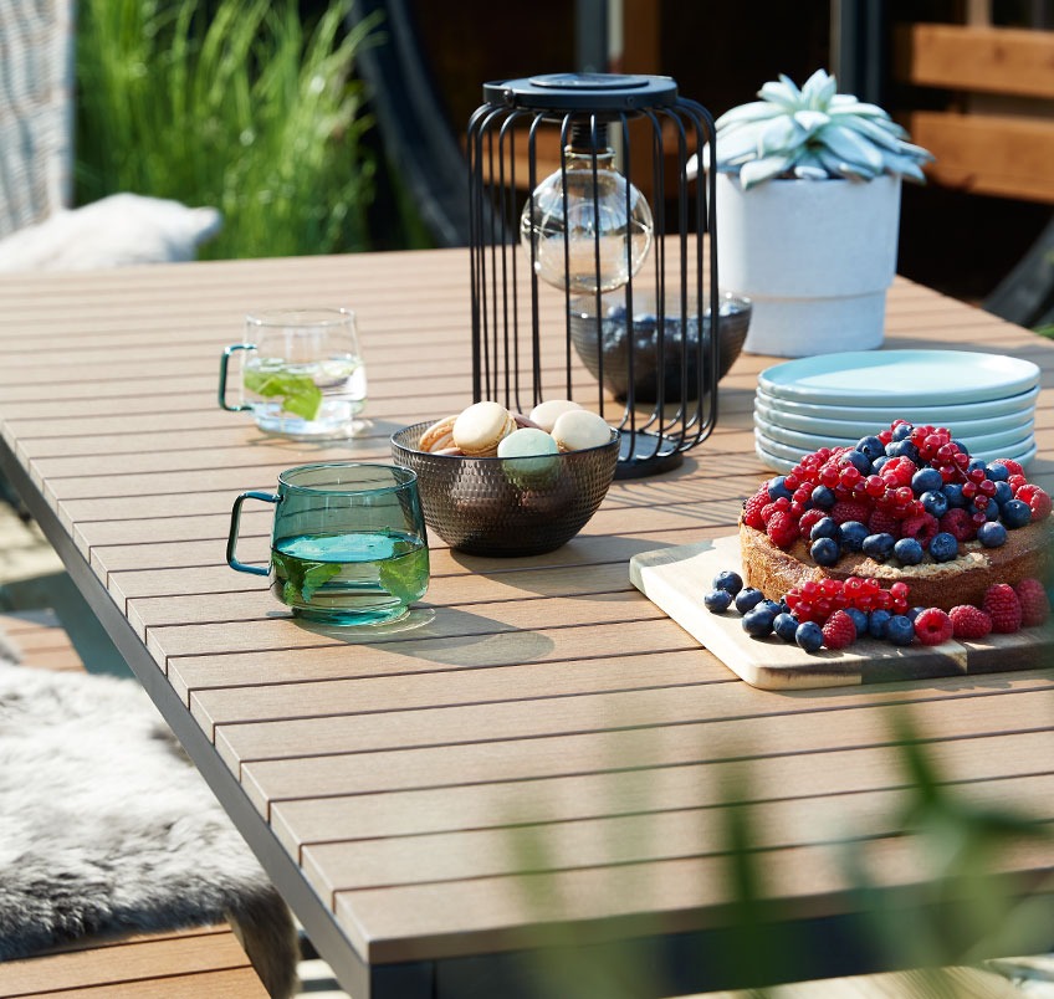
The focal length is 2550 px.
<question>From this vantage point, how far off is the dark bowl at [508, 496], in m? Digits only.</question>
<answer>1.581</answer>
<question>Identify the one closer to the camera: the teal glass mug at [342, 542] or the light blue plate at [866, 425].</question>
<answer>teal glass mug</answer>
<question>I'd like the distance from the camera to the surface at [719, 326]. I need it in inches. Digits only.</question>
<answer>75.3</answer>
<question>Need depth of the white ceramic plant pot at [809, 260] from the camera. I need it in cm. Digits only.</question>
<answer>208.1</answer>
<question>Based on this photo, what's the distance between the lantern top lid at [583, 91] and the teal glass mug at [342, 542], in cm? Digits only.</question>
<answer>38.4</answer>
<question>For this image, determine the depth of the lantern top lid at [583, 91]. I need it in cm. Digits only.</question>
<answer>169.8</answer>
